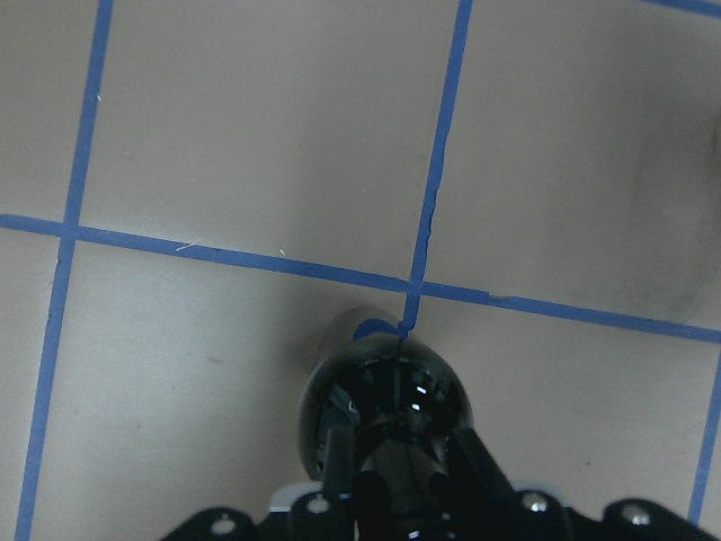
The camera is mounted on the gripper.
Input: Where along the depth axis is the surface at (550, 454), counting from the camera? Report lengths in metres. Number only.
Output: 0.388
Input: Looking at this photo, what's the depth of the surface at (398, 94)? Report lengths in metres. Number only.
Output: 0.369
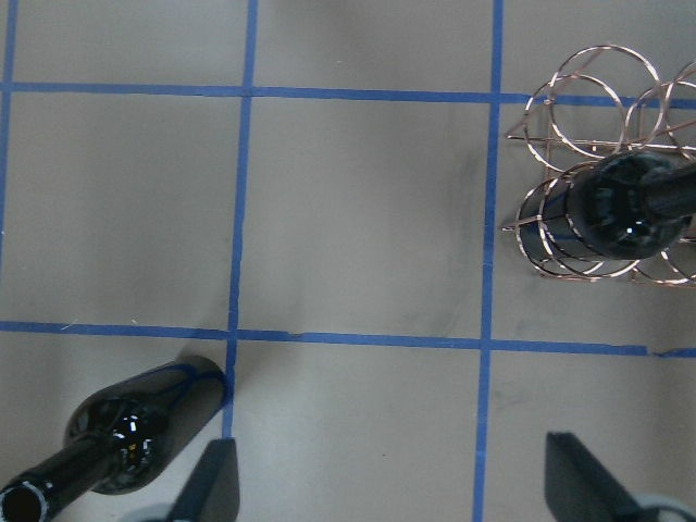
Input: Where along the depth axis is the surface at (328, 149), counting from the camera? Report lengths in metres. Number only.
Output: 0.492
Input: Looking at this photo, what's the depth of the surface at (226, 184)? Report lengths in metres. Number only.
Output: 0.494
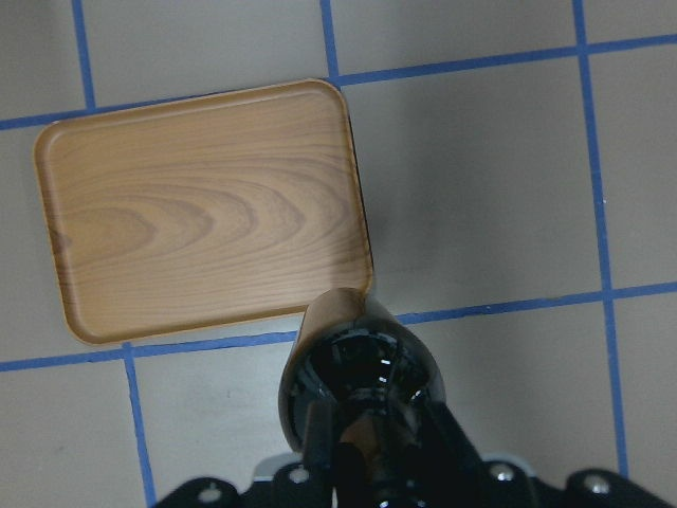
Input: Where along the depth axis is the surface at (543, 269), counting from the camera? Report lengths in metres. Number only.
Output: 0.491
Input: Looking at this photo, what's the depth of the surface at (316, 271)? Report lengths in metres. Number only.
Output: 0.491
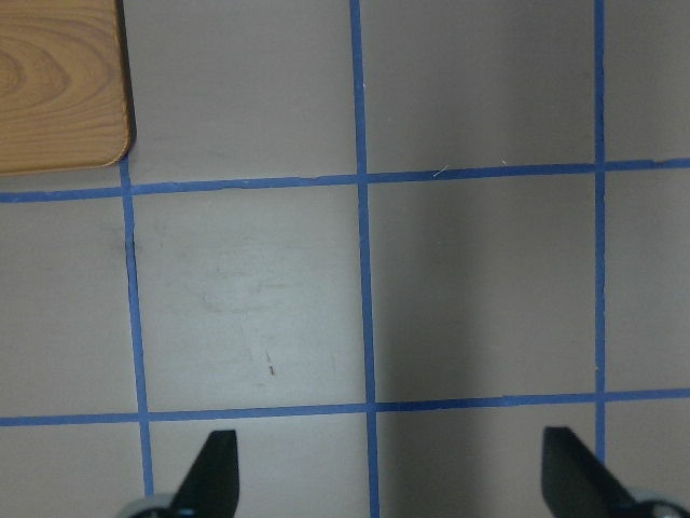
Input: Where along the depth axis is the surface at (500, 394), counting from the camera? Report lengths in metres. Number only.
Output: 0.526
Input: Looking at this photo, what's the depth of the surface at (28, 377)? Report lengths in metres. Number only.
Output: 0.528
